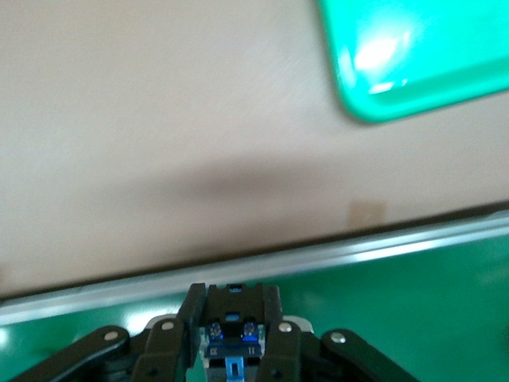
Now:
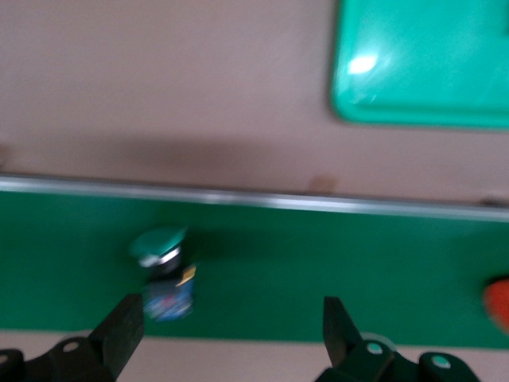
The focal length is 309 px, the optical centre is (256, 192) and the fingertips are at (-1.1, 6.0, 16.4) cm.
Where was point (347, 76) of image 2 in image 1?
[353, 70]
